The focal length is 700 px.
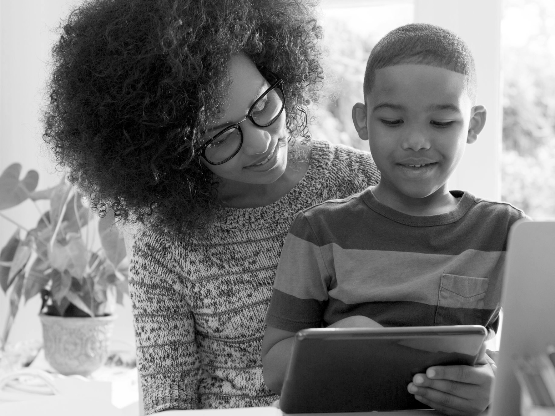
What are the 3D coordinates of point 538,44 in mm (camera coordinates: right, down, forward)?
(1141, -714, 3057)

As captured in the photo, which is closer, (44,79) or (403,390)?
(403,390)

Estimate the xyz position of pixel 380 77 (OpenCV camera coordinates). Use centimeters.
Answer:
(15, -19, 103)

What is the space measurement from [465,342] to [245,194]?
2.21ft

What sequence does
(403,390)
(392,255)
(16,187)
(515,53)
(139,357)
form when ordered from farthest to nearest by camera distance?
1. (515,53)
2. (16,187)
3. (139,357)
4. (392,255)
5. (403,390)

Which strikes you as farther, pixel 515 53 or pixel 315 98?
pixel 515 53

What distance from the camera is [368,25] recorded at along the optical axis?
2.17m

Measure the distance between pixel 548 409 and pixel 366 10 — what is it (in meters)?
1.91

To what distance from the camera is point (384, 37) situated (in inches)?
43.1

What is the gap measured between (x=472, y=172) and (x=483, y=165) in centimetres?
4

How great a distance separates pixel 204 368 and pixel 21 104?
53.3 inches

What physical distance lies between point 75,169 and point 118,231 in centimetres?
56

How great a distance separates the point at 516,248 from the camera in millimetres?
468

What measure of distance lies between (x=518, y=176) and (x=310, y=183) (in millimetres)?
2255

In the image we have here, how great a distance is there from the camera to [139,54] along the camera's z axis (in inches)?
41.8

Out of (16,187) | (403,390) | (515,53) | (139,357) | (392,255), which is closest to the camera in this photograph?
(403,390)

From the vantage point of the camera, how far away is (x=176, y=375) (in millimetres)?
1220

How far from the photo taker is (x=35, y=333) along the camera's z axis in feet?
7.55

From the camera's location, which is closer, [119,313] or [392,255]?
[392,255]

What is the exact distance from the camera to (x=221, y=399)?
1.26m

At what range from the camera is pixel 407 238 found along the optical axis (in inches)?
40.4

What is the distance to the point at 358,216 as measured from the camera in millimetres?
1070

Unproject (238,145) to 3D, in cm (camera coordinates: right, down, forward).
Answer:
(-6, -10, 107)
